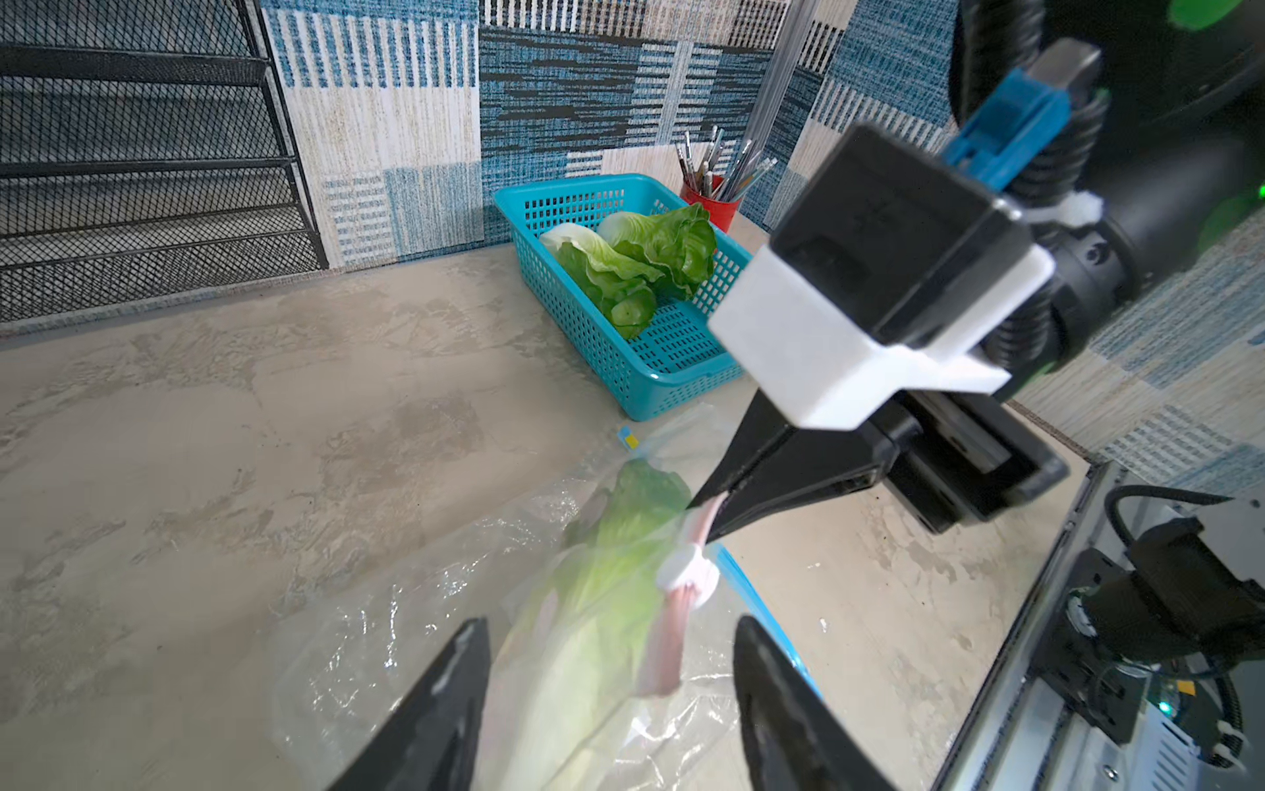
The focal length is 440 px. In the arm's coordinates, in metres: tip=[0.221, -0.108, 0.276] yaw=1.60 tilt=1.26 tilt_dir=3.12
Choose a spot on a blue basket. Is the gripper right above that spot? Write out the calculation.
Blue basket: at (669, 377)
Spot straight below the gripper: (541, 778)
Gap right in the picture ~ 0.078 m
Gap up in the picture ~ 0.248 m
Picture right, in the arm's axes = (cos(yaw), sin(yaw)) = (cos(1.60), sin(1.60)) = (-0.029, 1.000)
Picture up, in the arm's axes = (-sin(yaw), cos(yaw)) = (-1.000, -0.029)
Move = gap right * picture right + gap up * picture up = 0.078 * (-0.029, 1.000) + 0.248 * (-1.000, -0.029) = (-0.250, 0.071) m
Target = tip + move = (0.221, -0.108) + (-0.250, 0.071) = (-0.029, -0.037) m
Length of the move = sqrt((-0.250)**2 + 0.071**2) = 0.260 m
Lined up (within 0.02 m)? 0.260 >= 0.02, so no
